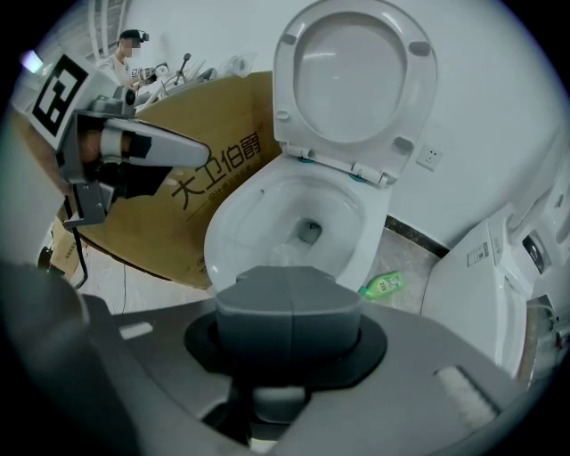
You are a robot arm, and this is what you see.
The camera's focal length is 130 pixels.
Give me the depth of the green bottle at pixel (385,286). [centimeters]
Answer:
Approximately 48.1 centimeters.
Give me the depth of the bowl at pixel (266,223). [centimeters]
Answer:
Approximately 42.7 centimeters.
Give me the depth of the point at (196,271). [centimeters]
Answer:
Approximately 46.1 centimeters.
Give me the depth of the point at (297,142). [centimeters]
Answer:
Approximately 35.4 centimeters.
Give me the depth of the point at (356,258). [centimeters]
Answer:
Approximately 22.0 centimeters.
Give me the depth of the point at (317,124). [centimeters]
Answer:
Approximately 29.1 centimeters.
